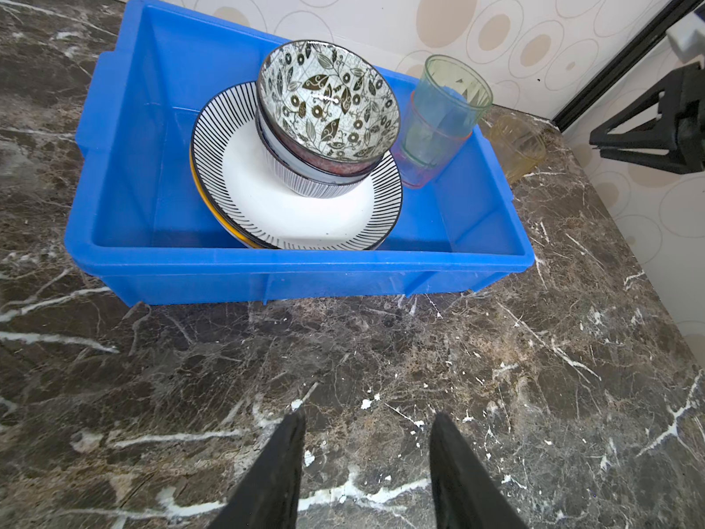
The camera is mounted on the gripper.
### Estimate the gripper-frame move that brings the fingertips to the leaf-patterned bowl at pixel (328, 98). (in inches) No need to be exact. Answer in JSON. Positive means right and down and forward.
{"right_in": -1, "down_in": -4, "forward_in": 10}

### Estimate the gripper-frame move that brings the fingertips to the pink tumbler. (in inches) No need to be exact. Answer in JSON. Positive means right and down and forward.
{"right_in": 3, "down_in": -1, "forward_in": 13}

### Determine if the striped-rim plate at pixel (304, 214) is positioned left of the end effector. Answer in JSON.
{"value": true}

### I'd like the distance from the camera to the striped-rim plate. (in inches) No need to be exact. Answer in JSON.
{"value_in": 12}

